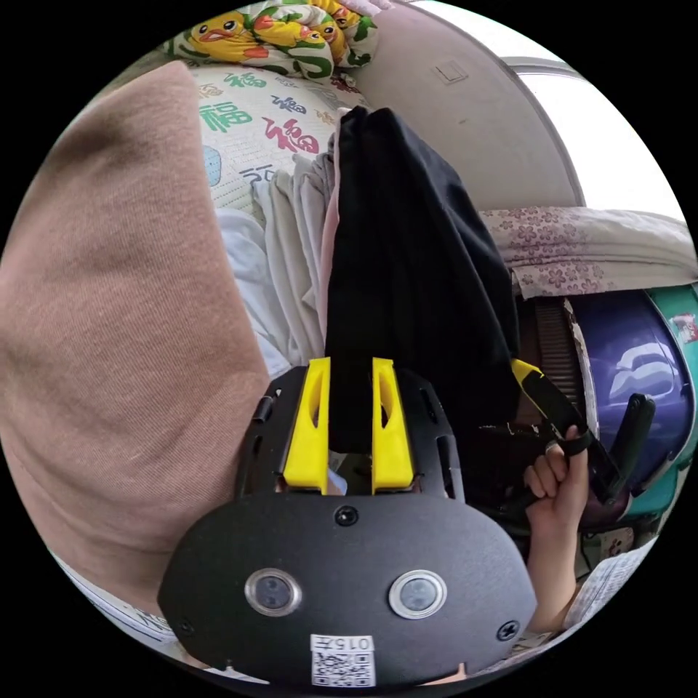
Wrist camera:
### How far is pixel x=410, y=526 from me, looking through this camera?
Roughly 43 mm.

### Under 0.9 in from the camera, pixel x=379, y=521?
no

